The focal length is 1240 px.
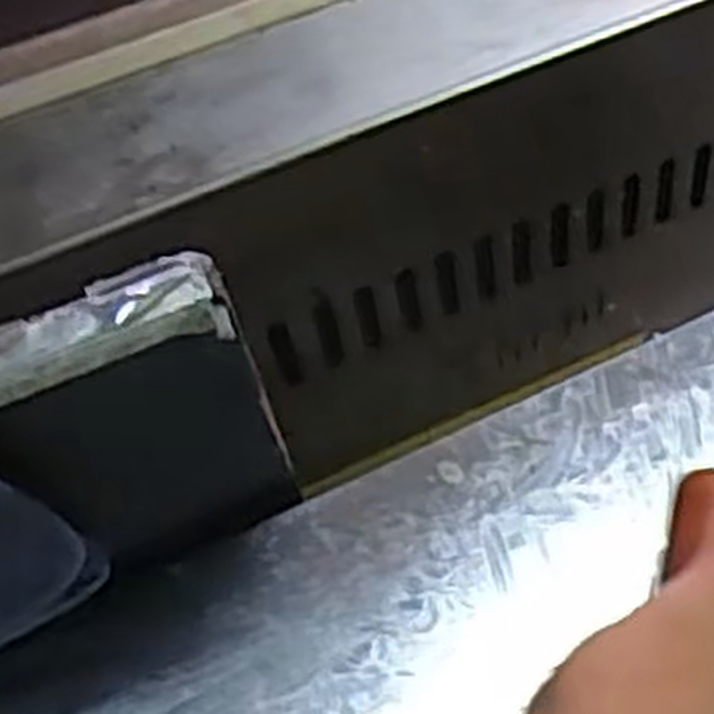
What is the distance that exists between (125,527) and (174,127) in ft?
0.503

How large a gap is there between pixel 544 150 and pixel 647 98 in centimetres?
5.1

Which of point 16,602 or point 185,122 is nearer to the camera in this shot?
point 16,602

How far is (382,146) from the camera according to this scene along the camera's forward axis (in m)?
0.485

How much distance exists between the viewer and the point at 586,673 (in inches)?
14.49

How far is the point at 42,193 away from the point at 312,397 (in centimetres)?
18.3

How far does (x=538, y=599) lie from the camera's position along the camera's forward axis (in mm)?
458

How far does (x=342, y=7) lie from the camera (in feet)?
1.691

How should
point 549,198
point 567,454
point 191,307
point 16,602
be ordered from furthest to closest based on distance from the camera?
point 549,198
point 567,454
point 16,602
point 191,307

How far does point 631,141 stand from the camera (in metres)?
0.550

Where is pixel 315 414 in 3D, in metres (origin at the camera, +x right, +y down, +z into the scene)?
(-0.020, 0.028, 0.628)

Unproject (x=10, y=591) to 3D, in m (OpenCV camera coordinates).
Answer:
(-0.108, 0.074, 0.417)

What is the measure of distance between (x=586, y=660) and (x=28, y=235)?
0.251 metres

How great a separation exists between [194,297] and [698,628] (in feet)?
0.544

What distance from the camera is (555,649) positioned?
0.454 metres

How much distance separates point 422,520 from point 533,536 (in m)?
0.042

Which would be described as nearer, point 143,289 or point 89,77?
point 143,289

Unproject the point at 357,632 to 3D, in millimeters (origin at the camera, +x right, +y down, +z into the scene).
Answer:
(1, 98, 453)

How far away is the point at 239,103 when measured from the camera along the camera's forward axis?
0.496m

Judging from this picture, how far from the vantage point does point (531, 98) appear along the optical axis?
19.55 inches

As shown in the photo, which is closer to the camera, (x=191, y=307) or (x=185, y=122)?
(x=191, y=307)

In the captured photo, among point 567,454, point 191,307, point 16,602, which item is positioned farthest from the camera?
point 567,454

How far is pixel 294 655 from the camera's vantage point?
451 mm
